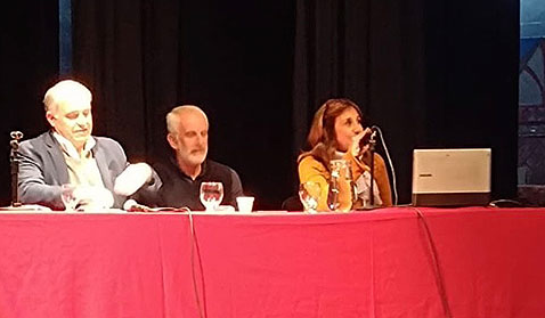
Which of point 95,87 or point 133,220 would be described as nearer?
point 133,220

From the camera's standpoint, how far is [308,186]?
174 inches

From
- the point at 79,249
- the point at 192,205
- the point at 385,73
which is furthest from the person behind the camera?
the point at 385,73

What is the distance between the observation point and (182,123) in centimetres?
482

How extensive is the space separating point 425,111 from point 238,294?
276cm

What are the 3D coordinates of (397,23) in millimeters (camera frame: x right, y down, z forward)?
(590, -642, 6325)

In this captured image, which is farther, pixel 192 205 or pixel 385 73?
pixel 385 73

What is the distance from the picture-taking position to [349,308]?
4.23m

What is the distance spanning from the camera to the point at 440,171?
14.5 feet

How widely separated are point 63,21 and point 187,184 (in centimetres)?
260

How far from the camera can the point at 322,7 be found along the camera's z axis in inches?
246

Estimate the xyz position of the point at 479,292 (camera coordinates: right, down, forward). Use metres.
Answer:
(0.67, 0.43, 4.33)

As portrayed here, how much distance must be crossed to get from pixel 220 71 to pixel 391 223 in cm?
273

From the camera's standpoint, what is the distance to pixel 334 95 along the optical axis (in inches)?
247

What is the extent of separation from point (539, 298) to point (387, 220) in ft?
1.94

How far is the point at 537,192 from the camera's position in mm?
8238

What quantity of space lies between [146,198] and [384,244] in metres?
1.02

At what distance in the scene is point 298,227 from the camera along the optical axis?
4.19m

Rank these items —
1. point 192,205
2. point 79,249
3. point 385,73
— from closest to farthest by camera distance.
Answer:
1. point 79,249
2. point 192,205
3. point 385,73

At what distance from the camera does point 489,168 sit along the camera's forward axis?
14.4 feet

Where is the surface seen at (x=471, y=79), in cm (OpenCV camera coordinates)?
(103, -41, 692)

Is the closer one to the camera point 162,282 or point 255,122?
point 162,282

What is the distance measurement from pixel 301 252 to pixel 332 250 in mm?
102
